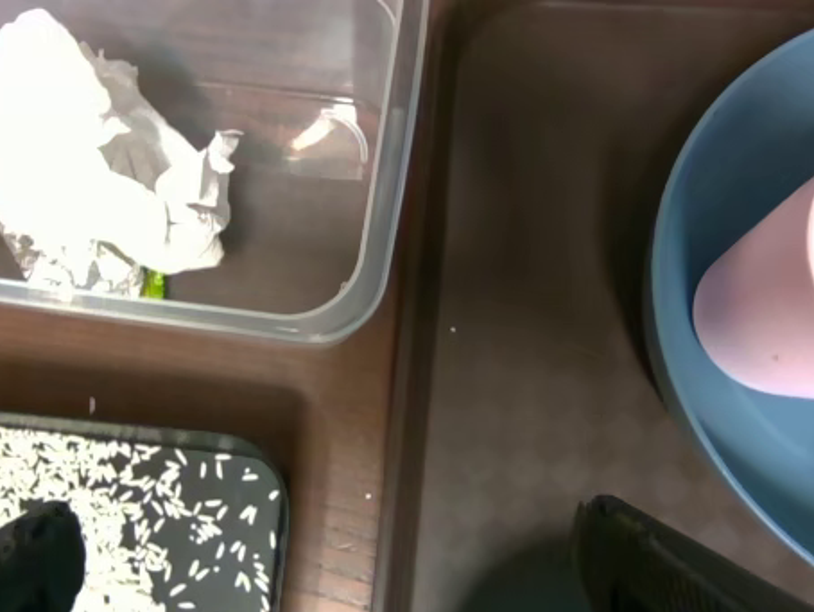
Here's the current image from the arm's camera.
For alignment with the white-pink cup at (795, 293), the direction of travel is right.
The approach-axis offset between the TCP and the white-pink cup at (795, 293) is 66 mm.
